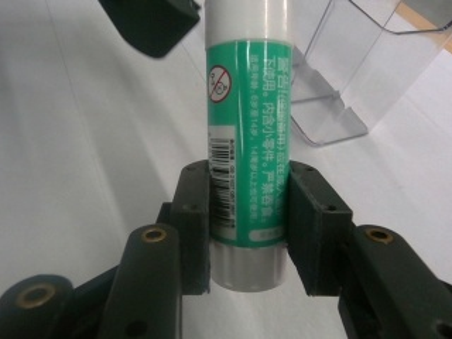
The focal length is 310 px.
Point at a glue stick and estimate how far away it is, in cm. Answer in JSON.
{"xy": [247, 38], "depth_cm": 7.2}
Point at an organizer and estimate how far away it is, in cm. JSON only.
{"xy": [369, 43], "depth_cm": 15.2}
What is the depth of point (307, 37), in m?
0.192
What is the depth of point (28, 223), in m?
0.146
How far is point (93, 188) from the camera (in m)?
0.163
